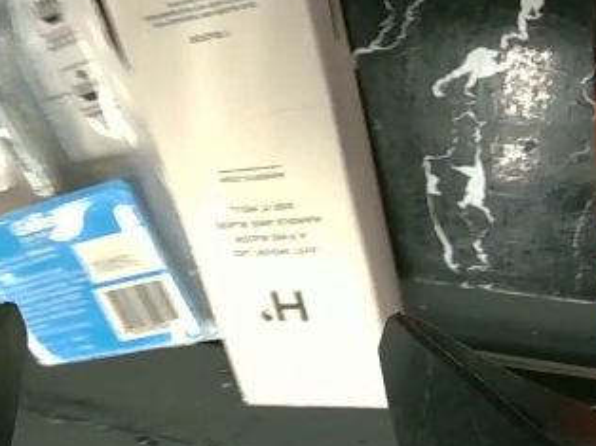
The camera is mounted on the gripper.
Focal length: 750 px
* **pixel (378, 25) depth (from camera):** 8.7 inches.
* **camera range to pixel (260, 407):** 12.3 inches.
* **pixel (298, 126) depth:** 8.0 inches.
